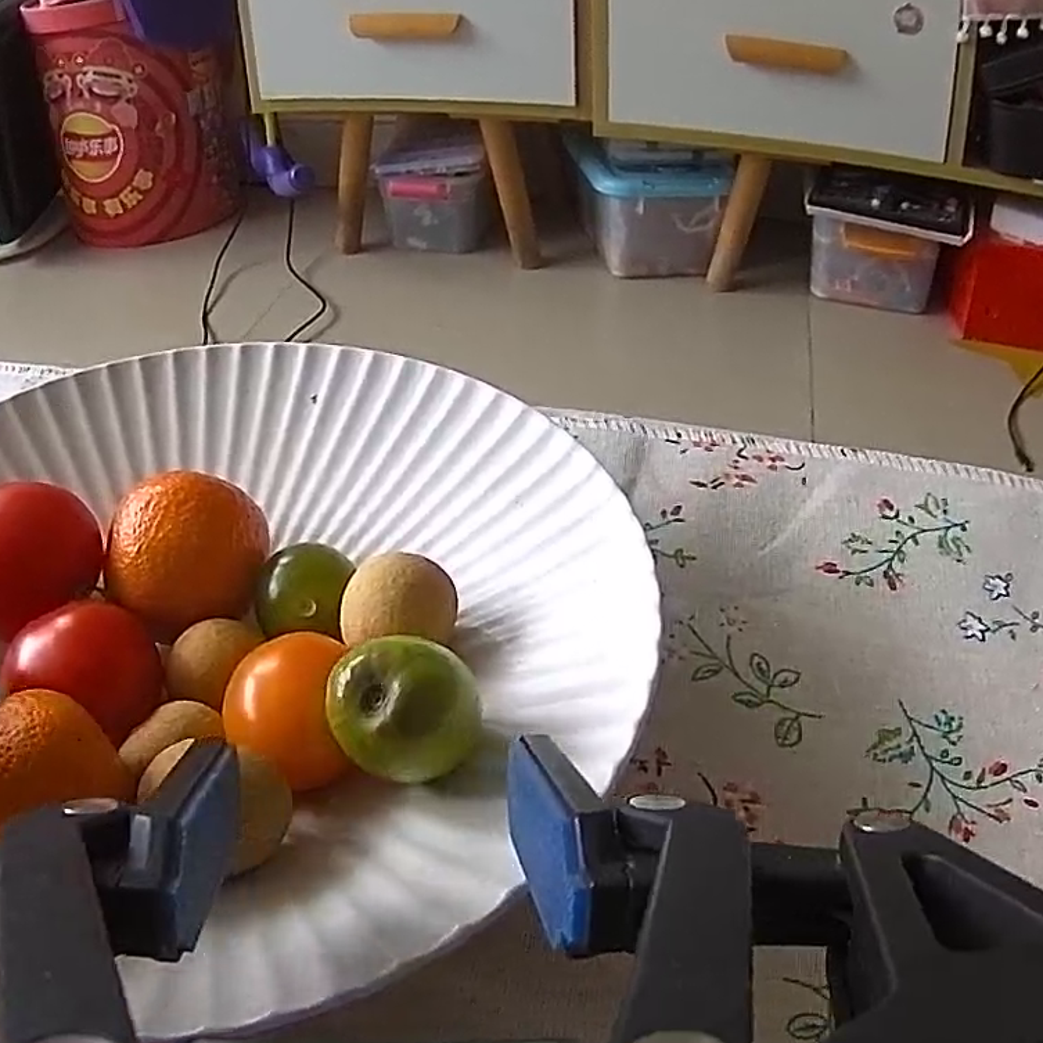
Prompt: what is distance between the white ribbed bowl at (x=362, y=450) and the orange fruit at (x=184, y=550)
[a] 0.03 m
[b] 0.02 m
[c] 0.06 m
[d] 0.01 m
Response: [c] 0.06 m

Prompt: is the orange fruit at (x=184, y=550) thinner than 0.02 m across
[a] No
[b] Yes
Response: [a] No

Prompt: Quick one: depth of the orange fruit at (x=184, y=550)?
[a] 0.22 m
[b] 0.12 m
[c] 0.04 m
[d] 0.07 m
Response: [a] 0.22 m

